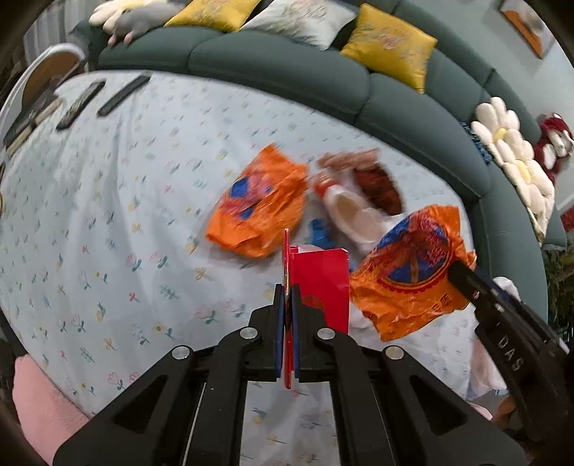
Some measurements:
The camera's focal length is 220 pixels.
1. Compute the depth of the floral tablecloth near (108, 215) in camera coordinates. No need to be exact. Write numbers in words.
two hundred seven millimetres
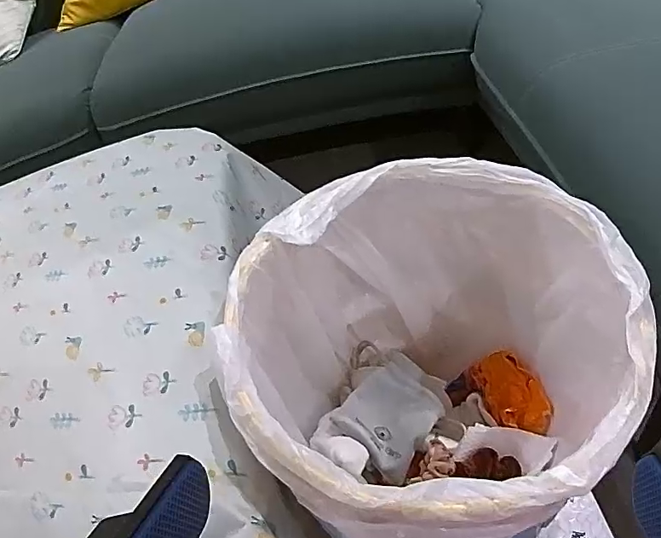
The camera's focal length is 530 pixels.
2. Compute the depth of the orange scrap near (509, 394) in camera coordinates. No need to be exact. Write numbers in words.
four hundred twenty-two millimetres
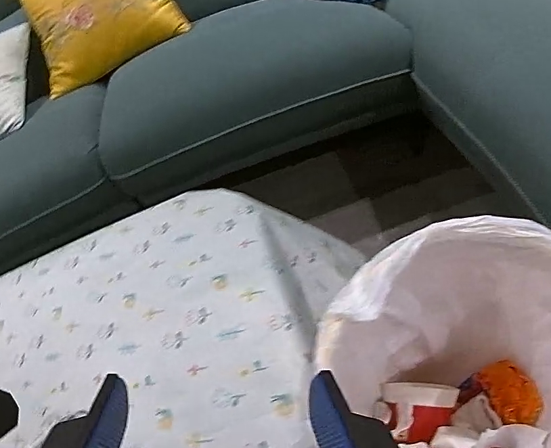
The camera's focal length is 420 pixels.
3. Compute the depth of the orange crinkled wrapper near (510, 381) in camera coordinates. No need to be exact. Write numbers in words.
three hundred seventy-one millimetres
